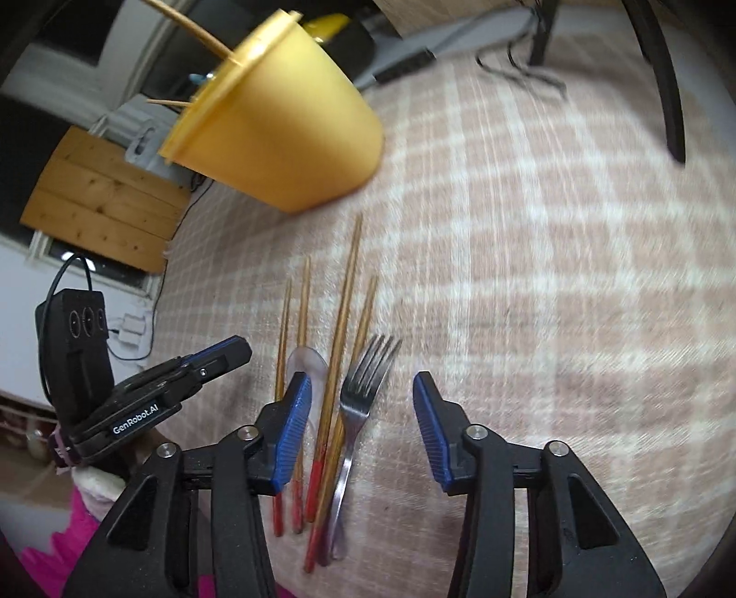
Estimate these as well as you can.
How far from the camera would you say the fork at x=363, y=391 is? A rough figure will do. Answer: Around 16 centimetres
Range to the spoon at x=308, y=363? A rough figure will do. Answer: Around 20 centimetres
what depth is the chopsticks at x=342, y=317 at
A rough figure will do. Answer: Around 19 centimetres
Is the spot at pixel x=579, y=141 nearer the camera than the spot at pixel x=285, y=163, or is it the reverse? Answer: The spot at pixel x=579, y=141
